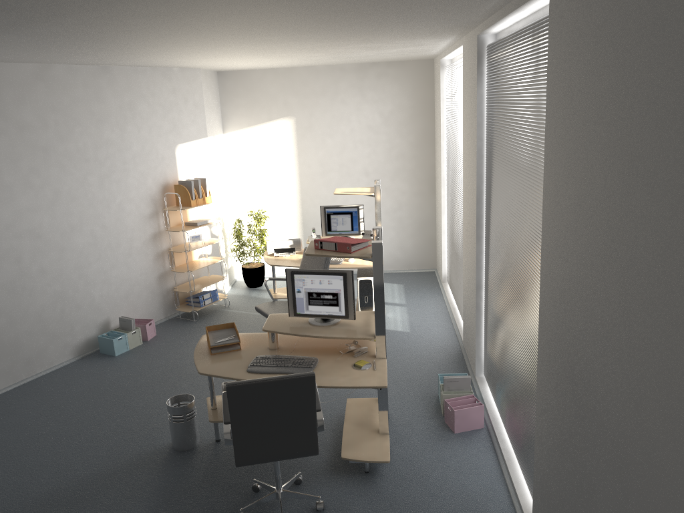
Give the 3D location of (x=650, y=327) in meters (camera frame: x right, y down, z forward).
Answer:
(0.92, 0.21, 1.76)

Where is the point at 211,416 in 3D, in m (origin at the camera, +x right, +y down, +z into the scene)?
(-0.97, 1.19, 4.39)

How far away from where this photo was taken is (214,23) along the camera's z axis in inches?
144

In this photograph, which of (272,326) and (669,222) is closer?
(669,222)

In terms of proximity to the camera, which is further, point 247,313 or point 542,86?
point 247,313

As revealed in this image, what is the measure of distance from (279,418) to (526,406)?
1.53m

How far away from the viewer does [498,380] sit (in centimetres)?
456

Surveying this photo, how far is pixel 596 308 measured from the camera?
220cm

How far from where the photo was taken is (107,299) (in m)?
6.55

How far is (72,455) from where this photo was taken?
4492 millimetres

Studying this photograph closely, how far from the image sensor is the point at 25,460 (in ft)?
14.6

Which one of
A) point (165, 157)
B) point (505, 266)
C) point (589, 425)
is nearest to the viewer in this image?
point (589, 425)

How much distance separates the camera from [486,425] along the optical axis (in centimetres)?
460

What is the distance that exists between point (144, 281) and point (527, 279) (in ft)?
16.0

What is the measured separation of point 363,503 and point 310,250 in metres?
1.72

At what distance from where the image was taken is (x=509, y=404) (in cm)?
419

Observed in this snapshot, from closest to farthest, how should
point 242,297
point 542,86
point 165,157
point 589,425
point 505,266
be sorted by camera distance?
point 589,425, point 542,86, point 505,266, point 165,157, point 242,297

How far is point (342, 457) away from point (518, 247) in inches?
72.2

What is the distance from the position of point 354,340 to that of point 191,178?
4.07 meters

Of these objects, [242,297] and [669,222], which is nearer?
[669,222]

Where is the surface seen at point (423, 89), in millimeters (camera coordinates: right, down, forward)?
(1116, -2301, 8147)

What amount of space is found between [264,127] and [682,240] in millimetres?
7354

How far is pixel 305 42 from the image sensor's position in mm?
5028
